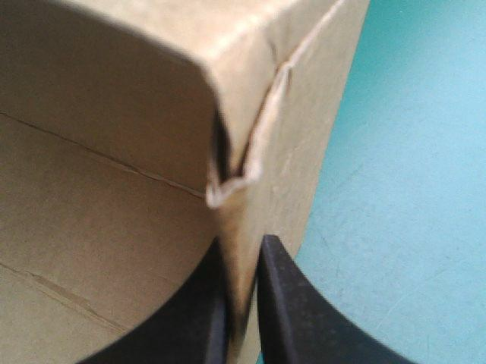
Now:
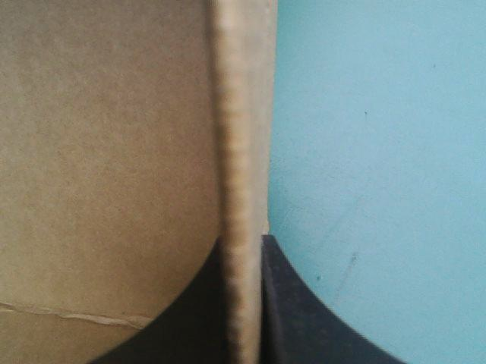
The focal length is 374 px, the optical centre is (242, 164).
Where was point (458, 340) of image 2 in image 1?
out of view
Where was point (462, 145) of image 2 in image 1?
out of view
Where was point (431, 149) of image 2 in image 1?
out of view
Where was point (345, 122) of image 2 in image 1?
out of view
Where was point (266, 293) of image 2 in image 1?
on the gripper
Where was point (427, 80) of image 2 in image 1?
out of view
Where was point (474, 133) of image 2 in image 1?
out of view
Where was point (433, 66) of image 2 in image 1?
out of view
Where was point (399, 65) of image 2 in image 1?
out of view
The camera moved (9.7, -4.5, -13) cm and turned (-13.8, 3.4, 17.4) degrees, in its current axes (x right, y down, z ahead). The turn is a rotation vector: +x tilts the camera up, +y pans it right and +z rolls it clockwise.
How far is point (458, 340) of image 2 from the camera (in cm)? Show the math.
Match in image 1: out of view, so can't triangulate
Depth by eye ≈ 32.8 cm
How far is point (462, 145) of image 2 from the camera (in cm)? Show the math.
Match in image 1: out of view, so can't triangulate
Depth by eye ≈ 36.6 cm
